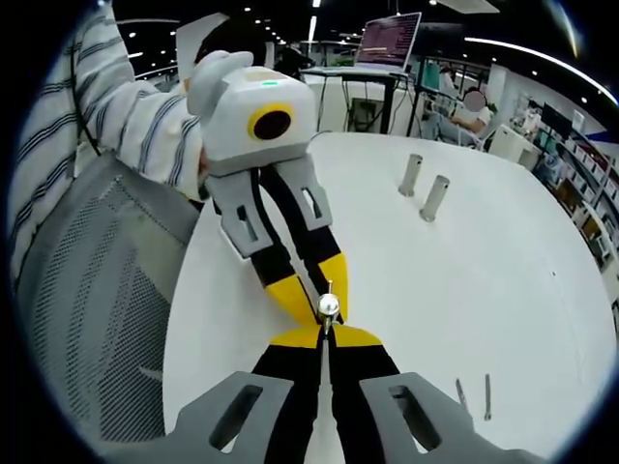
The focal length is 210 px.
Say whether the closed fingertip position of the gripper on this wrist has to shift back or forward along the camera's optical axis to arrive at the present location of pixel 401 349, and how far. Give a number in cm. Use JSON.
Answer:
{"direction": "forward", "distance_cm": 2.0}

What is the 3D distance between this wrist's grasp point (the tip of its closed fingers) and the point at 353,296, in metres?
0.06

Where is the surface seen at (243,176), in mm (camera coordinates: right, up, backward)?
(-49, 37, -121)

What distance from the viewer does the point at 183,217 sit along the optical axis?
236mm

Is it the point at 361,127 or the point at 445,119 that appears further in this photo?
the point at 361,127

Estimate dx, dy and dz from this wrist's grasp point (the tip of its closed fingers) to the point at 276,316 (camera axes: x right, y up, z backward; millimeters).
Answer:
(-43, -11, -42)

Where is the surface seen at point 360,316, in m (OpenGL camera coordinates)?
(0.036, -0.073, -0.169)

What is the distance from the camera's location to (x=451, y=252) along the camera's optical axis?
8.59 inches

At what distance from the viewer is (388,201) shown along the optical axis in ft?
0.92

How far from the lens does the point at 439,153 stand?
43.3cm

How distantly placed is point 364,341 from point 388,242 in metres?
0.16

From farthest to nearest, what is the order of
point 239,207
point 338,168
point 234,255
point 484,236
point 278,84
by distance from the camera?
point 338,168 > point 484,236 > point 234,255 > point 239,207 > point 278,84

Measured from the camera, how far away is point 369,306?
17.5 cm

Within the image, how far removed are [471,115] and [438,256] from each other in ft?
7.13

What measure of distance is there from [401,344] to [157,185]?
0.33 metres

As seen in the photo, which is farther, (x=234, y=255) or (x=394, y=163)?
(x=394, y=163)

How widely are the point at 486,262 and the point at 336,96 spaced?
5.798ft

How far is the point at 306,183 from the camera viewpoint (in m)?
0.14

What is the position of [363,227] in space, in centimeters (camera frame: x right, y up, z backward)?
(5.2, 0.8, -24.3)

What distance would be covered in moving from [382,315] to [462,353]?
96 millimetres

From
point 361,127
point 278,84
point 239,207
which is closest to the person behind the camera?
point 278,84

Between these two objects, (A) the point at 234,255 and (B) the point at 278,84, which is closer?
(B) the point at 278,84

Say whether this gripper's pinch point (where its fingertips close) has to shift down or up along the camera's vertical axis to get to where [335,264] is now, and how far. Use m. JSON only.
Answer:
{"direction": "up", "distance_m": 0.041}

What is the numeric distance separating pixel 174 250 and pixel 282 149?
214 mm

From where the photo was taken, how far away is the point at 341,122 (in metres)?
1.64

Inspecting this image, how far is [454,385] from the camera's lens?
11.4cm

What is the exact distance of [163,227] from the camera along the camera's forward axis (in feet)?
0.68
